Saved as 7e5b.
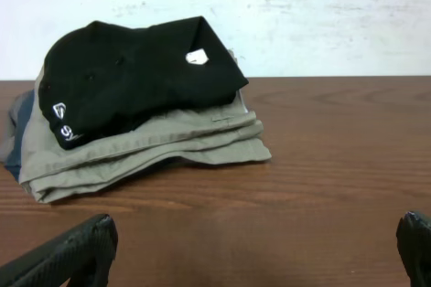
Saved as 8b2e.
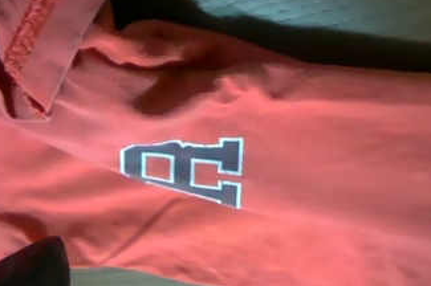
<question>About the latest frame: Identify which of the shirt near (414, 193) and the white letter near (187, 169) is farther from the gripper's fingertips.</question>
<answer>the shirt</answer>
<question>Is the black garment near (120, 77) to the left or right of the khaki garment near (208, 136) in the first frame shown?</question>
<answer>left</answer>
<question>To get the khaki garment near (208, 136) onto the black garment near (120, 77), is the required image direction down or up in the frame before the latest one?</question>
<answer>up</answer>
